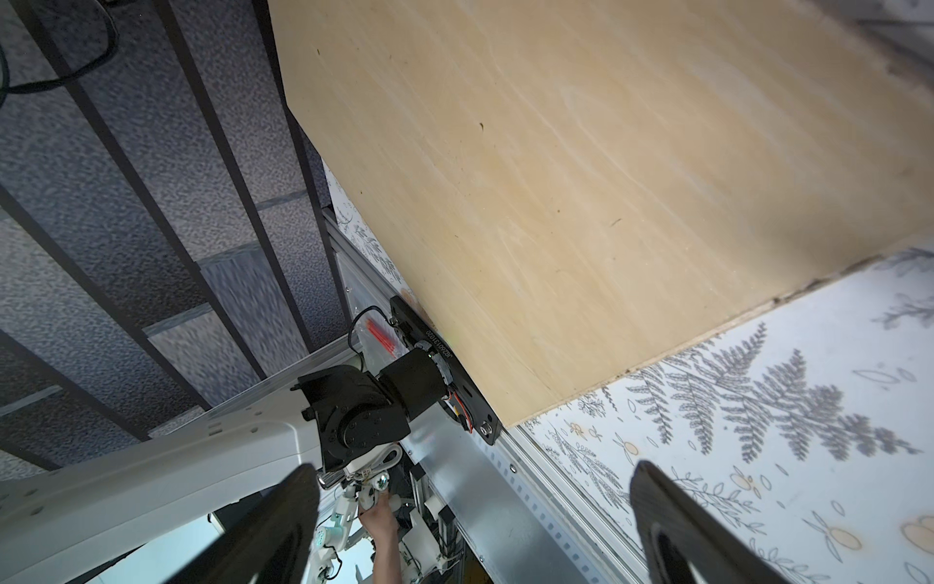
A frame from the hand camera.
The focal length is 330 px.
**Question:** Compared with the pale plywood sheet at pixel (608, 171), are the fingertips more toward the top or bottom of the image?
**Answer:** bottom

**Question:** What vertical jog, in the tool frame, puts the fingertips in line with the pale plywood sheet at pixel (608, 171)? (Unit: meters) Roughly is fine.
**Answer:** 0.07 meters up

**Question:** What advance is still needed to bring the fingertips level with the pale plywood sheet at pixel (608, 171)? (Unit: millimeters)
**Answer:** 84 millimeters

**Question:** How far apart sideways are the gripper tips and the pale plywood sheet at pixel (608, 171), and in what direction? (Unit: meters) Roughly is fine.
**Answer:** 0.06 meters right

